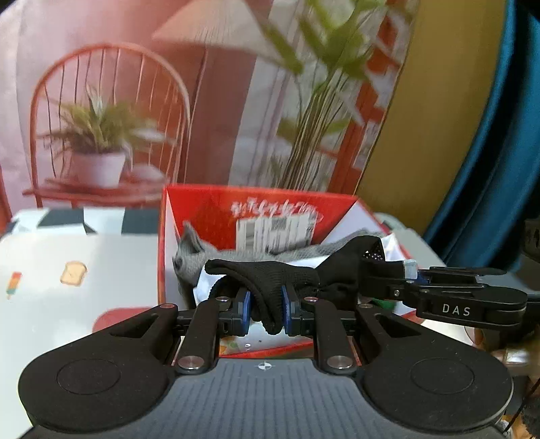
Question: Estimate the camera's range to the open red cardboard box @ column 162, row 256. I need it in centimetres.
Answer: The camera is 20 centimetres from the open red cardboard box @ column 162, row 256.

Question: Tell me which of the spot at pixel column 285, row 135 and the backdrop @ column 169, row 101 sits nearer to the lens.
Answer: The backdrop @ column 169, row 101 is nearer.

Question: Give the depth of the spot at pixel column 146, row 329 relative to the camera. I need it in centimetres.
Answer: Around 8 centimetres.

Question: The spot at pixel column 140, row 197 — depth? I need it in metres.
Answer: The spot at pixel column 140, row 197 sits about 0.54 metres away.

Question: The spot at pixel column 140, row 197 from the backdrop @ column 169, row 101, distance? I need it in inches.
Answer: Straight line: 9 inches.

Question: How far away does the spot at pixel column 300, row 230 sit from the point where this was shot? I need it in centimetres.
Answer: Close to 38 centimetres.

